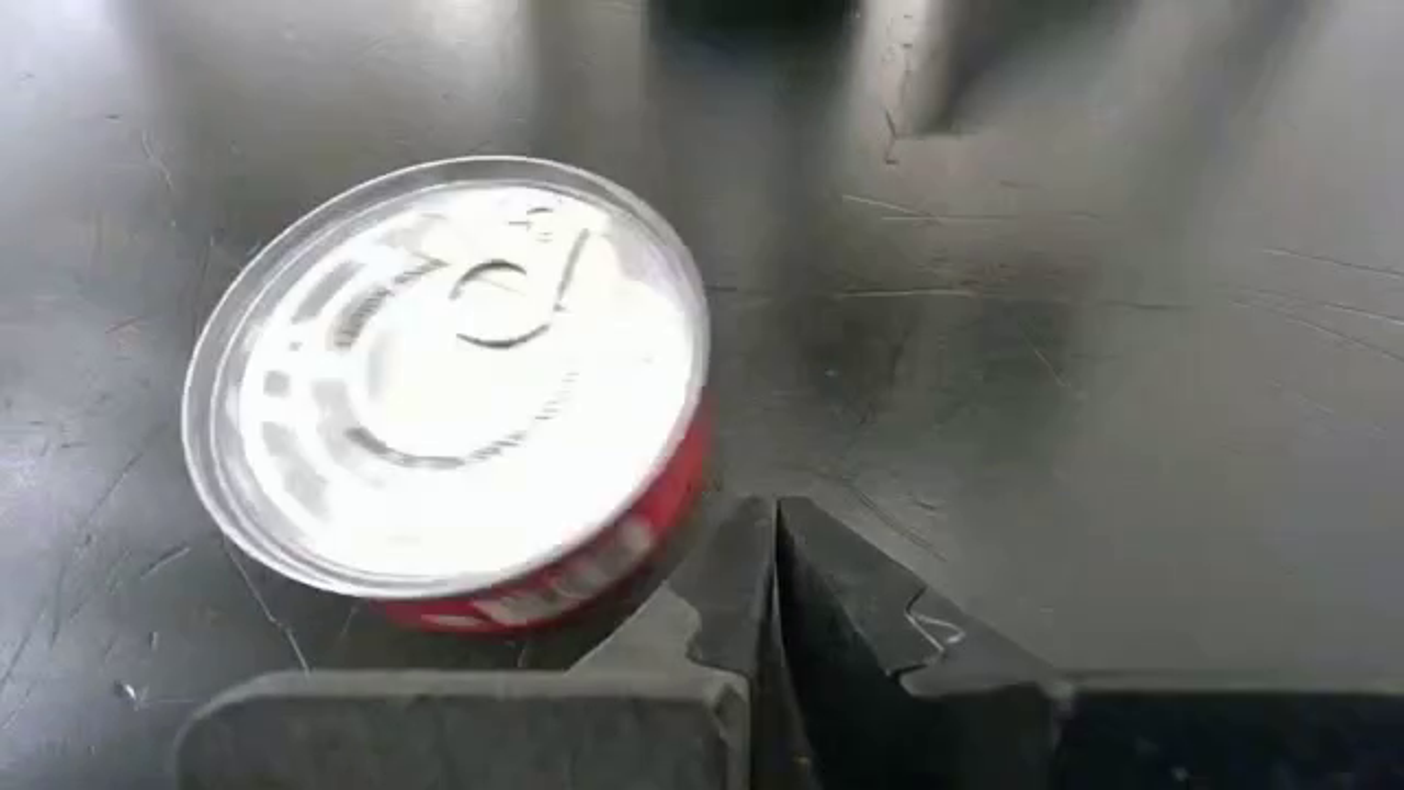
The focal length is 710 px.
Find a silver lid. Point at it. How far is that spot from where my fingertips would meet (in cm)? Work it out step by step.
Where the fingertips would meet: at (774, 525), depth ≈ 11.0 cm
Silver lid: at (450, 360), depth ≈ 11.5 cm
Forward = object depth - fingertip depth = 11.5 - 11.0 = 0.5 cm
Right of the fingertips ≈ -5.2 cm
Down from the fingertips ≈ -2.6 cm
Total distance = sqrt(forward^2 + right^2 + down^2) = sqrt(0.5^2 + (-5.2)^2 + (-2.6)^2) = 5.8 cm
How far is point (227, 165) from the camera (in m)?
0.189
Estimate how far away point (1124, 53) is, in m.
0.195
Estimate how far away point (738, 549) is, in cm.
8.4
